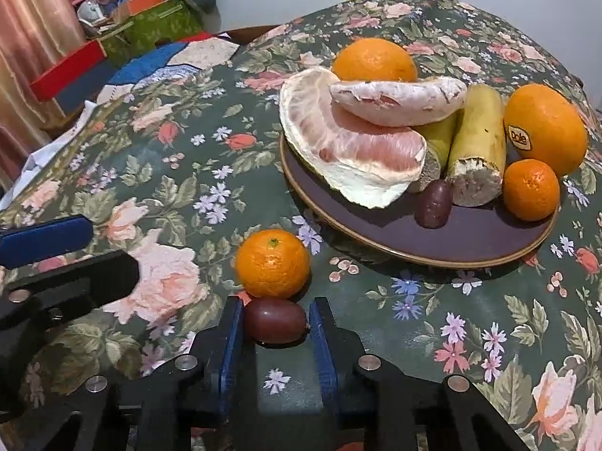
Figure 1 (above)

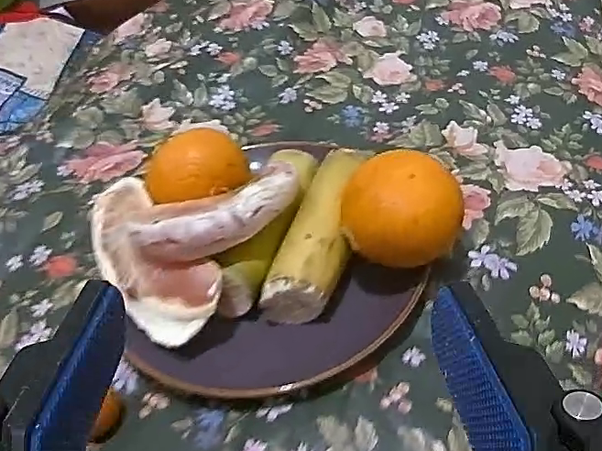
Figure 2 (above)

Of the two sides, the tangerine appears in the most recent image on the left.
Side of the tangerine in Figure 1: right.
